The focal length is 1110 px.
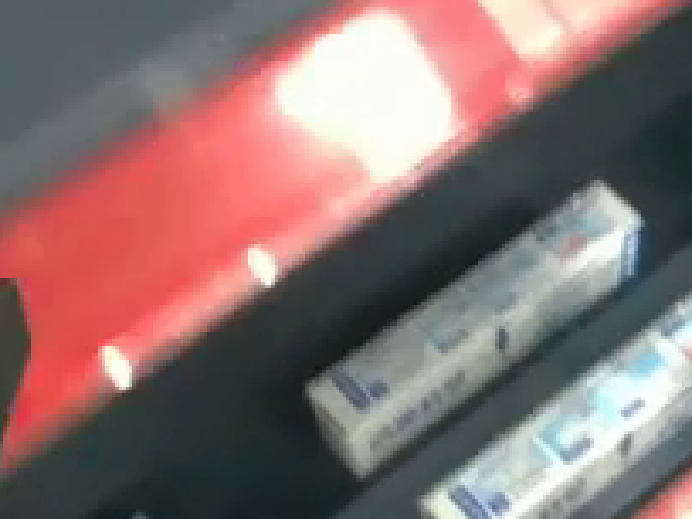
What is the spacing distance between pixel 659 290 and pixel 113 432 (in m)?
0.345

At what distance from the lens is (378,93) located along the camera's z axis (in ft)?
0.820

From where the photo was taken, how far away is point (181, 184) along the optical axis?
0.234 meters

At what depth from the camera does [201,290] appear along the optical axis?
241 mm

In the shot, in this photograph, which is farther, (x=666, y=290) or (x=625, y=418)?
(x=666, y=290)

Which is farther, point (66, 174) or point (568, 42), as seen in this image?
point (568, 42)

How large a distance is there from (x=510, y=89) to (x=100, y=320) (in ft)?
0.361

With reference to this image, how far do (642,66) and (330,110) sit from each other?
0.590m

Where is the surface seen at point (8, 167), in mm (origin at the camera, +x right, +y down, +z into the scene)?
(-68, -18, 227)

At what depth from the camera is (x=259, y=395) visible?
671 millimetres

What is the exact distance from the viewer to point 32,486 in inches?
25.58

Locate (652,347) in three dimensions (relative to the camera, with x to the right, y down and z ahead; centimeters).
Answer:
(17.0, 4.9, 60.7)

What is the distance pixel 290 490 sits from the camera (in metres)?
0.634

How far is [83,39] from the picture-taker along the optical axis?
0.249 meters

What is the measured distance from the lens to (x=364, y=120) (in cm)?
25.0

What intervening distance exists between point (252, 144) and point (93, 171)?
0.034 m

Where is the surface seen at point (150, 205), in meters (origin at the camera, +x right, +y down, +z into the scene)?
(-0.040, -0.011, 0.232)

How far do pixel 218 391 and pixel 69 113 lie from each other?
1.495ft

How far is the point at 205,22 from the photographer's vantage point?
9.63 inches

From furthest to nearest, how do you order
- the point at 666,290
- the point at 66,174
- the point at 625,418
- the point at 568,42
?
1. the point at 666,290
2. the point at 625,418
3. the point at 568,42
4. the point at 66,174

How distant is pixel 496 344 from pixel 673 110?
0.236 metres

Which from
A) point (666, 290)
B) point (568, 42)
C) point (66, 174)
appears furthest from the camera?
point (666, 290)
